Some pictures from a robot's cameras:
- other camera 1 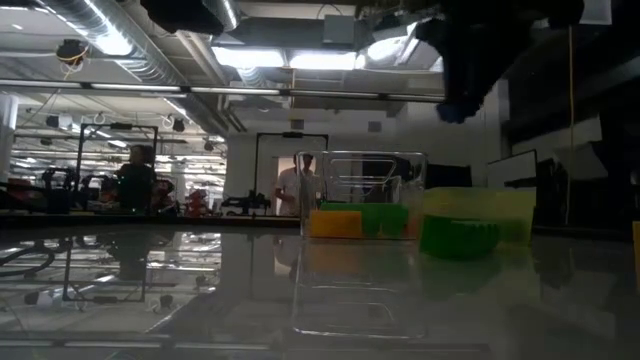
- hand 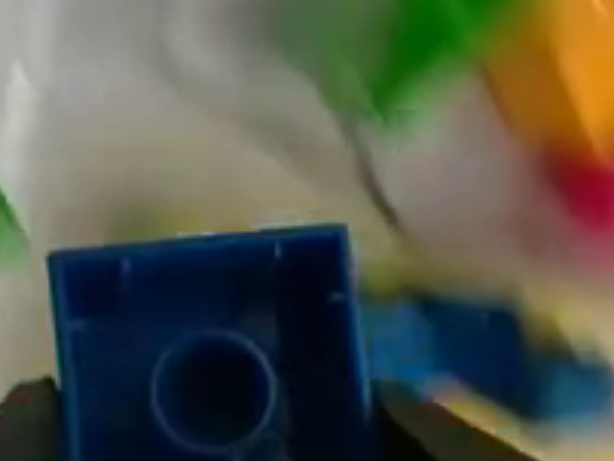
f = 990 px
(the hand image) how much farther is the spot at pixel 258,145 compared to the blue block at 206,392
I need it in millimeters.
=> 181 mm.
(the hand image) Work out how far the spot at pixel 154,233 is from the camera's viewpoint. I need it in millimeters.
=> 272 mm.
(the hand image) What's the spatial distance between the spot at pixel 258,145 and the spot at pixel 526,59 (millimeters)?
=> 77 mm.
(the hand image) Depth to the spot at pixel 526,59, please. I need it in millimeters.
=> 291 mm.
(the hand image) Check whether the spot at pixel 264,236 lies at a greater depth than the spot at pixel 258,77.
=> No.
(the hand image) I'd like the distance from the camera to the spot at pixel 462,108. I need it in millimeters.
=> 314 mm.
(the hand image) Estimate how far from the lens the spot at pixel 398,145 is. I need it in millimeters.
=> 306 mm.
